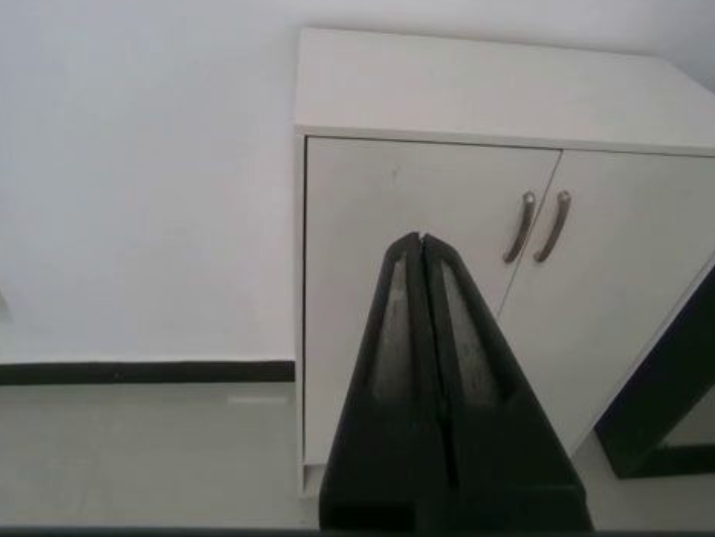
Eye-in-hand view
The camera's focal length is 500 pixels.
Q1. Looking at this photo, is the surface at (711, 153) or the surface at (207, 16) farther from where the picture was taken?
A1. the surface at (207, 16)

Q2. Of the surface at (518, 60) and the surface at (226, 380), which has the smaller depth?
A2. the surface at (518, 60)

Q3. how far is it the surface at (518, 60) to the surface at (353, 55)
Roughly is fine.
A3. 196 mm

